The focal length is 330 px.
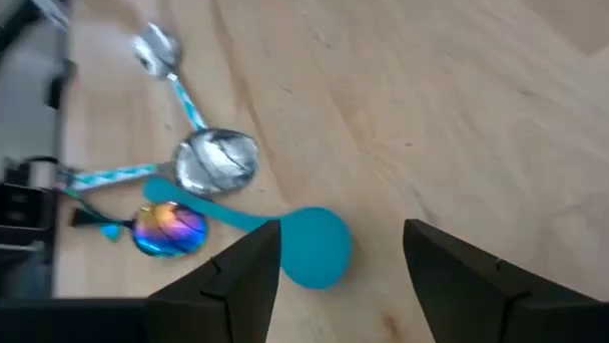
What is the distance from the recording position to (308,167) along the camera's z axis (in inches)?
6.87

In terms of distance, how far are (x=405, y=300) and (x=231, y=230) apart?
104 millimetres

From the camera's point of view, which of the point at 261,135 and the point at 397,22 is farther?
the point at 261,135

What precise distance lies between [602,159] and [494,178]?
1.33 inches

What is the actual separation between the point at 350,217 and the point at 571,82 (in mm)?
103

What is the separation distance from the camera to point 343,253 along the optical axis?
136mm

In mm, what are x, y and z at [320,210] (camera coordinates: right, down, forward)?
(7, 18, 149)

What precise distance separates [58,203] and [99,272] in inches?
4.32

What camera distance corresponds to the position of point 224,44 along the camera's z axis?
0.809 feet

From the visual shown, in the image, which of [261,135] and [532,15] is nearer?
[532,15]

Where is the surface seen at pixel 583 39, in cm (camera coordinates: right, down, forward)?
(10.9, -5.1, 12.4)

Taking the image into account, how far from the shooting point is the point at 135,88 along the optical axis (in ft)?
0.984

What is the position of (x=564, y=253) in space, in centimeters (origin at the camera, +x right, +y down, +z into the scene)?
(9.0, 2.8, 10.8)

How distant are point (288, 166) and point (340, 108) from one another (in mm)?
42

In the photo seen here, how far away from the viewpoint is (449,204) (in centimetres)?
13.2

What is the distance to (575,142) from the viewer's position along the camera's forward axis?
0.380 feet

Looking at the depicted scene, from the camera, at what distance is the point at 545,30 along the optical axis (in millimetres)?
132

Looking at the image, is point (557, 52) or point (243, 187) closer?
point (557, 52)

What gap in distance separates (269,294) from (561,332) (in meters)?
0.065

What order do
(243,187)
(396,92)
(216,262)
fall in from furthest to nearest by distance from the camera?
1. (243,187)
2. (396,92)
3. (216,262)

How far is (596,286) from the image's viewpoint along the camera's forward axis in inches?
4.01

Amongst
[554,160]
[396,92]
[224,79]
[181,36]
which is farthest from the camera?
[181,36]

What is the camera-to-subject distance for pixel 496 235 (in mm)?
120
